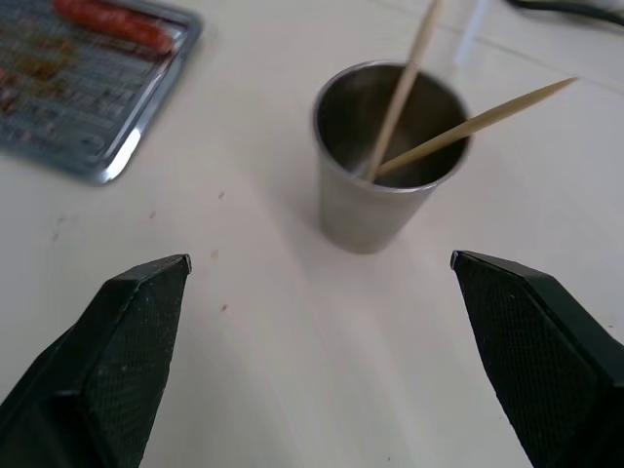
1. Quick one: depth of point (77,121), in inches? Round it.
I'd say 10 in.
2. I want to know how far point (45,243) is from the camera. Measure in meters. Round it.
I'd say 0.22 m.
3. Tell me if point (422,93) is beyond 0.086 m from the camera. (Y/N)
Y
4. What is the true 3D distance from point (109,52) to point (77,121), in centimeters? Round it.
Estimated: 6 cm.
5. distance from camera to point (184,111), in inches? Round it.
Point (184,111) sits about 10 in away.
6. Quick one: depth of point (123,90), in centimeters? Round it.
Somewhere near 26 cm.
